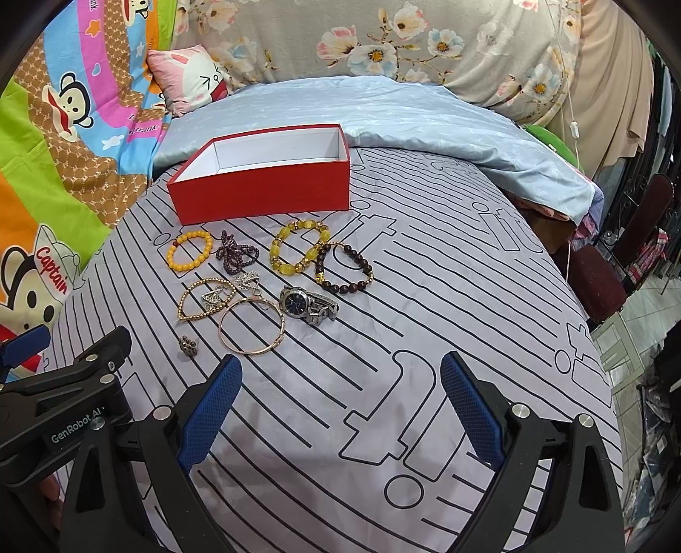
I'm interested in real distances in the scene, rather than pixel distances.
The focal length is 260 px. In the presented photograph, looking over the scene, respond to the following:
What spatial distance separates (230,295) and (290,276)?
0.200 feet

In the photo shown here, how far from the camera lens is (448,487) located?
12.8cm

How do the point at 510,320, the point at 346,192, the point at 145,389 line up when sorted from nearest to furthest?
1. the point at 145,389
2. the point at 510,320
3. the point at 346,192

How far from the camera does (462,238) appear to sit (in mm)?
288

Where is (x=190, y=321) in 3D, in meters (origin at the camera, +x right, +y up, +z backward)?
(-0.141, -0.033, -0.215)

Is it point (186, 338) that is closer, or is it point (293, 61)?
point (186, 338)

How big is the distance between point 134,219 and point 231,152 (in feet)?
0.68

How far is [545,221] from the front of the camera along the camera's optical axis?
0.51 m

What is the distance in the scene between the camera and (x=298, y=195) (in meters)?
0.30

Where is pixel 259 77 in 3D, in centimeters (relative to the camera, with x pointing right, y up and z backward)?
(-38.2, 97.4, -89.8)

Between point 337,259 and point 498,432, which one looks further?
point 337,259

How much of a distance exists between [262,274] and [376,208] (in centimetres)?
16.4

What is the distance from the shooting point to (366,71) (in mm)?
909

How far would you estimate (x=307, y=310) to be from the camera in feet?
0.72

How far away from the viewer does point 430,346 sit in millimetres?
202

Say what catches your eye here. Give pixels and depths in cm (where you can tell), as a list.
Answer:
- steel watch (308,306): 21.1 cm
- dark bead bracelet (344,272)
- chair (616,255)
- orange bead bracelet (189,254)
- small ring (187,345)
- rose-gold bangle (251,325)

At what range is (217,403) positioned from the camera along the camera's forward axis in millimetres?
85

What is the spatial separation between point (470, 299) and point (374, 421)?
144 mm
